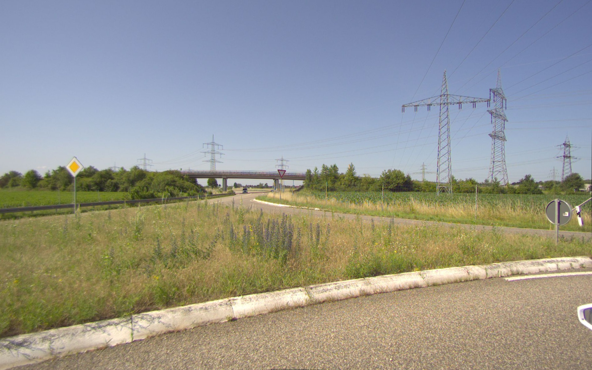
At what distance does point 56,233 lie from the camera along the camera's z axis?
7.74 metres

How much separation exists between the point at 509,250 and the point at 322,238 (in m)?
3.87

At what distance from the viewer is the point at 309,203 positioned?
22927 millimetres

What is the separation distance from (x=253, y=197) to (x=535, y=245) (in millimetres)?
29509

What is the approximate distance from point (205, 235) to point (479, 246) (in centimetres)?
621

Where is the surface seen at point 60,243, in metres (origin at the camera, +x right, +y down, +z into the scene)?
(-4.80, 1.09, 6.13)

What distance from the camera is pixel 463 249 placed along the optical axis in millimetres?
5888

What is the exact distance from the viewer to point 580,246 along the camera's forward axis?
6.91 meters

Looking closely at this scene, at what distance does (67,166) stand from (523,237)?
15.5 meters

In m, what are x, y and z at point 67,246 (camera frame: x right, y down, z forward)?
(-4.72, 1.17, 6.19)

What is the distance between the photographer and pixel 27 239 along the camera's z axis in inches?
255

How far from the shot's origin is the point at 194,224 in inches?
358

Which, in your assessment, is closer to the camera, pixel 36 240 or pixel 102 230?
pixel 36 240

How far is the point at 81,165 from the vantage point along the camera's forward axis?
11958mm

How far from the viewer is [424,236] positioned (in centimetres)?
729

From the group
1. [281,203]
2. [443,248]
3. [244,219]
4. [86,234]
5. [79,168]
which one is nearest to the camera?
[443,248]

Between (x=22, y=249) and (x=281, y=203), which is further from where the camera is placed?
(x=281, y=203)

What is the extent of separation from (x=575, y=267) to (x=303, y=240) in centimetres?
538

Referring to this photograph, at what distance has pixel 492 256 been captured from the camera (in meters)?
5.73

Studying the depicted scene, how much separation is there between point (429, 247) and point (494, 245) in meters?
1.88

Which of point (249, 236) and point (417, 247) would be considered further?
point (249, 236)

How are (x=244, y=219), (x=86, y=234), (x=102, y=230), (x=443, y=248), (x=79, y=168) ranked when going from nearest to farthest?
1. (x=443, y=248)
2. (x=86, y=234)
3. (x=102, y=230)
4. (x=244, y=219)
5. (x=79, y=168)

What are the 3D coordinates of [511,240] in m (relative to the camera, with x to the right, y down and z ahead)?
(4.77, 1.15, 6.78)
